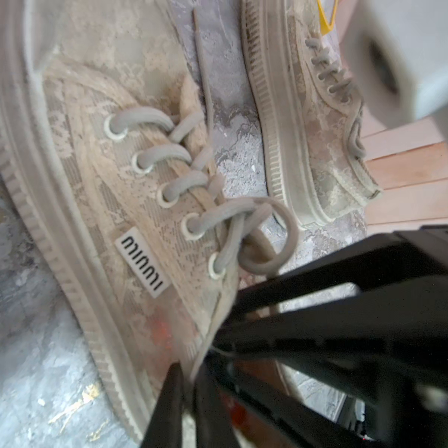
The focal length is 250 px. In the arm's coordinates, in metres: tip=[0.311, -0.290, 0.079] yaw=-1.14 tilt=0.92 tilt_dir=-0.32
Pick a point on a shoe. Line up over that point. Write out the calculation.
Shoe: pixel (87, 86)
Where the gripper would land: (115, 339)
Offset right in the image ≈ -0.039 m
Offset up in the image ≈ 0.099 m
Image right, in the arm's axes = (cos(yaw), sin(yaw)) = (cos(-1.14), sin(-1.14)) = (0.418, -0.909)
Image up, in the arm's axes = (-sin(yaw), cos(yaw)) = (0.909, 0.418)
Move = offset right × image right + offset up × image up = -0.039 × (0.418, -0.909) + 0.099 × (0.909, 0.418) = (0.074, 0.077) m
New position = tip + move = (0.311, -0.290) + (0.074, 0.077) = (0.385, -0.213) m
Distance to move = √(0.074² + 0.077²) = 0.107 m
Lined up before moving (within 0.02 m)? 0.107 ≥ 0.02, so no
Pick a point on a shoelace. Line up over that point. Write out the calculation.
Shoelace: pixel (246, 212)
Where the gripper would land: (115, 339)
Offset right in the image ≈ 0.012 m
Offset up in the image ≈ 0.056 m
Image right, in the arm's axes = (cos(yaw), sin(yaw)) = (cos(-1.14), sin(-1.14)) = (0.418, -0.909)
Image up, in the arm's axes = (-sin(yaw), cos(yaw)) = (0.909, 0.418)
Move = offset right × image right + offset up × image up = 0.012 × (0.418, -0.909) + 0.056 × (0.909, 0.418) = (0.056, 0.012) m
New position = tip + move = (0.311, -0.290) + (0.056, 0.012) = (0.367, -0.278) m
Distance to move = √(0.056² + 0.012²) = 0.057 m
Lined up before moving (within 0.02 m)? 0.057 ≥ 0.02, so no
